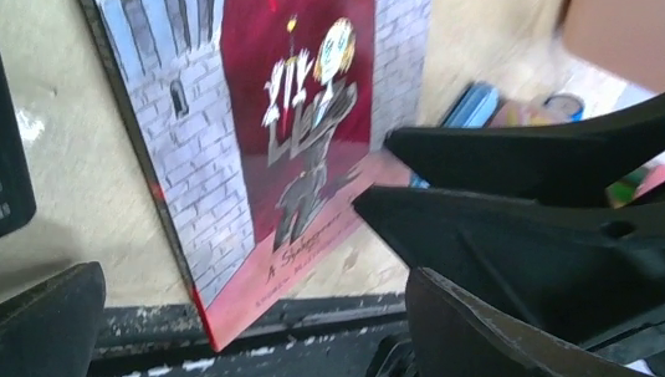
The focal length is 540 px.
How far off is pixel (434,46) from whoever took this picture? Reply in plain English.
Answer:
About 25.0 cm from the camera.
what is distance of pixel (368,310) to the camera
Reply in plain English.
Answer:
About 35.6 cm.
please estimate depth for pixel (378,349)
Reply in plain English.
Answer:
Depth: 39.7 cm.
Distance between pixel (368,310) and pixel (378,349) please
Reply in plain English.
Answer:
Around 5.6 cm.
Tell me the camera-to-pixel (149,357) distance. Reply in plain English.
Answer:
Roughly 19.7 cm from the viewpoint.
